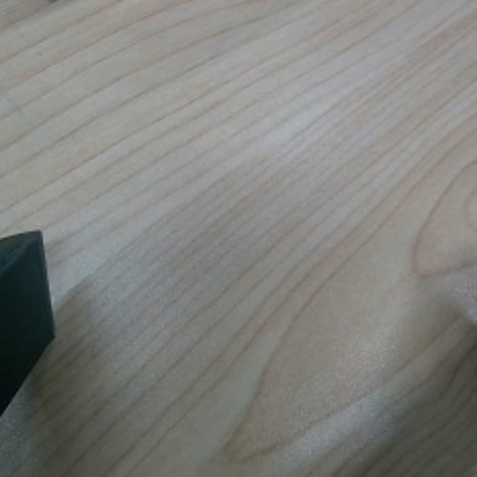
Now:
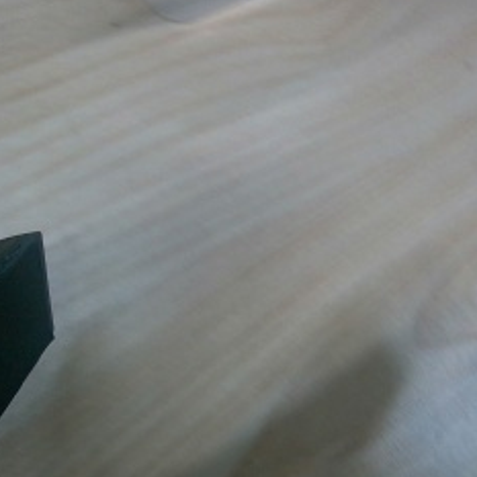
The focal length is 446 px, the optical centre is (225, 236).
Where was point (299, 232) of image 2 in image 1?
[272, 178]
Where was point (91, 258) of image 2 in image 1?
[48, 238]
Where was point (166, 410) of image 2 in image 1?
[147, 387]
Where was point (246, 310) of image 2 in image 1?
[223, 268]
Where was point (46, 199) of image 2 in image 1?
out of view
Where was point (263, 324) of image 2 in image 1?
[243, 281]
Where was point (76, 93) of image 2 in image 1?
[17, 72]
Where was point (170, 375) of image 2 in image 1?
[147, 349]
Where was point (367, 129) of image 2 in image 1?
[332, 63]
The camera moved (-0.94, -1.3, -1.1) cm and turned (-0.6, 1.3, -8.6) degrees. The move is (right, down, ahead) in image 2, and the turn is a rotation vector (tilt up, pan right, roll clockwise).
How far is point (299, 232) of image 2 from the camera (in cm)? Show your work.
Match in image 1: (272, 178)
Lens distortion: small
With the camera's turn undone = (272, 178) rotated by (0.6, -1.3, 8.6) degrees = (270, 180)
Shift in y = 180 - 232 = -52 px
Pixels from centre = 180 - 236 = -56 px
Depth = (focal length * move down - pixels from centre * move ahead) / shift = (446 * (-1.3) - (-56) * (-1.1)) / (-52) = (-579.8 - 61.6) / (-52) = -641.4 / (-52) = 12.3 cm
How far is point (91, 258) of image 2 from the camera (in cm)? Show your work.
Match in image 1: (48, 238)
Lens distortion: small
With the camera's turn undone = (48, 238) rotated by (0.6, -1.3, 8.6) degrees = (38, 206)
Shift in x = 38 - 91 = -53 px
Pixels from centre = 38 - 225 = -187 px
Depth = (focal length * move right - pixels from centre * move ahead) / shift = (446 * (-0.94) - (-187) * (-1.1)) / (-53) = (-419.24 - 205.7) / (-53) = -624.94 / (-53) = 11.8 cm
